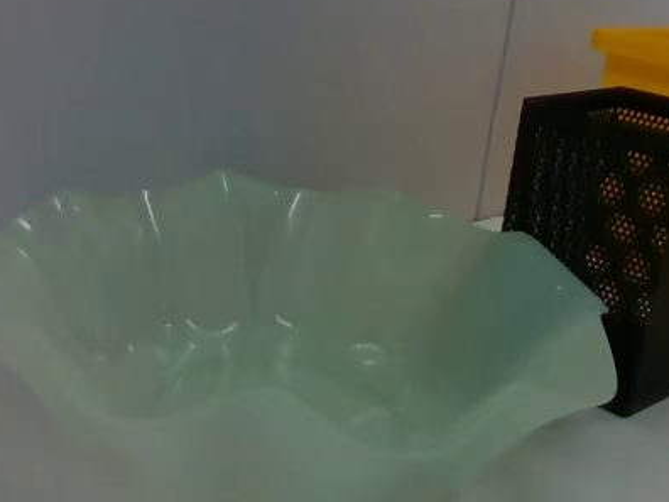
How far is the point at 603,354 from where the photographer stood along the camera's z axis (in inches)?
13.23

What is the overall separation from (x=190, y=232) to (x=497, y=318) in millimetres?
130

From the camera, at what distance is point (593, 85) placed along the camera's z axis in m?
0.642

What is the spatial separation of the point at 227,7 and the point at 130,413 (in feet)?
0.584

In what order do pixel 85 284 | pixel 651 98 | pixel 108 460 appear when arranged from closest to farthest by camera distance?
pixel 108 460
pixel 85 284
pixel 651 98

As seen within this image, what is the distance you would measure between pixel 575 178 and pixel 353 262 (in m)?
0.100

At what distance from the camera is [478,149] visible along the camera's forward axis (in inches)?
23.11

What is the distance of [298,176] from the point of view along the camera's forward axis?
1.632ft

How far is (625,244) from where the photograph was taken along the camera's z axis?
387mm

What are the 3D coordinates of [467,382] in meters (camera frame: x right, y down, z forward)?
(0.051, 0.051, 0.395)

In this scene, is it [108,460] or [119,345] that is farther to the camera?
[119,345]

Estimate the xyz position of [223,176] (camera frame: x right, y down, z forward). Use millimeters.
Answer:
(-47, -31, 435)

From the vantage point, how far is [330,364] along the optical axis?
410 millimetres

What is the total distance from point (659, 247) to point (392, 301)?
0.112 metres

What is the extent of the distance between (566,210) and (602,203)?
0.016m

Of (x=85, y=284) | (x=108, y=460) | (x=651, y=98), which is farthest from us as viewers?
(x=651, y=98)

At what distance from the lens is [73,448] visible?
0.342 metres

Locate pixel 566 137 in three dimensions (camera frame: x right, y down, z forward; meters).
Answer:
(0.088, -0.043, 0.395)

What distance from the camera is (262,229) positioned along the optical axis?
43.7 centimetres

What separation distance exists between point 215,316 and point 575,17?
0.309 metres

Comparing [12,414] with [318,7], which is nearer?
[12,414]

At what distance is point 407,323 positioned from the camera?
0.428 meters

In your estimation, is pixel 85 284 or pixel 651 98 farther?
pixel 651 98
